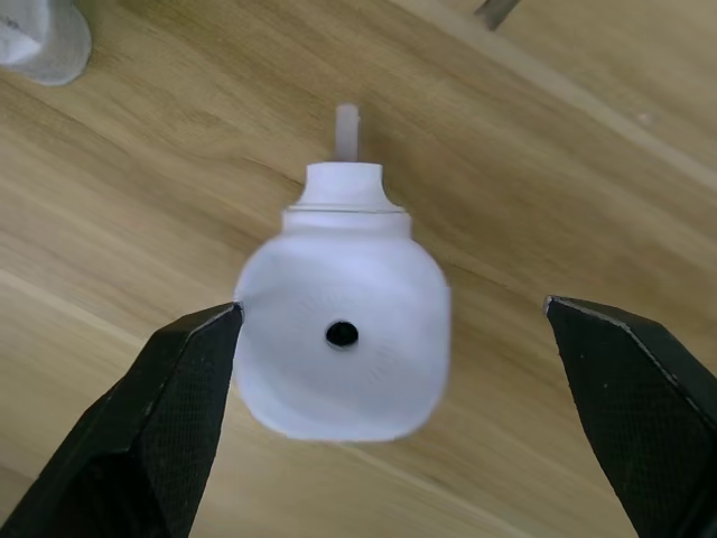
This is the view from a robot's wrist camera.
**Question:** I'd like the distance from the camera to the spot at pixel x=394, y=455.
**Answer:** In this image, the depth of the spot at pixel x=394, y=455 is roughly 16.4 centimeters.

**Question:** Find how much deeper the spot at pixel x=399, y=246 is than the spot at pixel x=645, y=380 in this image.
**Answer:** The spot at pixel x=399, y=246 sits deeper in the scene than the spot at pixel x=645, y=380, by 3.6 centimeters.

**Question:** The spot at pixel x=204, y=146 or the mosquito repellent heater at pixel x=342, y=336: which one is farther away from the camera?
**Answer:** Of the spot at pixel x=204, y=146 and the mosquito repellent heater at pixel x=342, y=336, the more distant from the viewpoint is the spot at pixel x=204, y=146.

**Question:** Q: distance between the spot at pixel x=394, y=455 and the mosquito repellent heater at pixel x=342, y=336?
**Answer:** The estimated distance from the mosquito repellent heater at pixel x=342, y=336 to the spot at pixel x=394, y=455 is 8.2 centimeters.

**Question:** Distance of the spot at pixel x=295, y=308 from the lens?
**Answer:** The distance from the camera to the spot at pixel x=295, y=308 is 10.3 centimeters.

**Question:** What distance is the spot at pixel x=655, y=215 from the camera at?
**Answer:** In this image, the depth of the spot at pixel x=655, y=215 is roughly 14.8 centimeters.

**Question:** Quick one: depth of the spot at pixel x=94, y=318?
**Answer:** The spot at pixel x=94, y=318 is at a depth of 14.9 centimeters.

